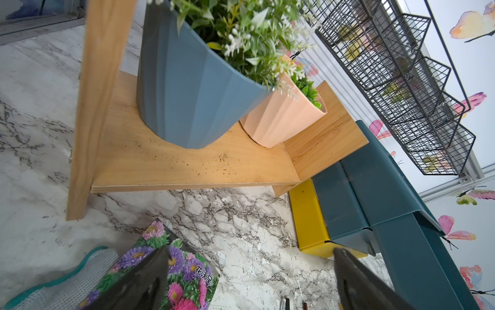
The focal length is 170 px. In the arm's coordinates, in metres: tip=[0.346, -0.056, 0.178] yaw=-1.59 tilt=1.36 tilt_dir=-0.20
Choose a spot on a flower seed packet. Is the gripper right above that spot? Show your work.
Flower seed packet: at (193, 278)
Going straight down, the gripper lands at: (149, 304)
Gap right in the picture ≈ 0.036 m
Gap up in the picture ≈ 0.025 m
Picture right, in the arm's axes = (cos(yaw), sin(yaw)) = (cos(-1.59), sin(-1.59)) = (-0.019, -1.000)
Picture up, in the arm's axes = (-sin(yaw), cos(yaw)) = (1.000, -0.019)
Move = gap right × picture right + gap up × picture up = 0.036 × (-0.019, -1.000) + 0.025 × (1.000, -0.019) = (0.024, -0.036) m
Goal = tip + move = (0.346, -0.056) + (0.024, -0.036) = (0.370, -0.092) m
Distance to move = √(0.024² + (-0.036)²) = 0.043 m
Lined up (within 0.02 m)? 0.043 ≥ 0.02, so no
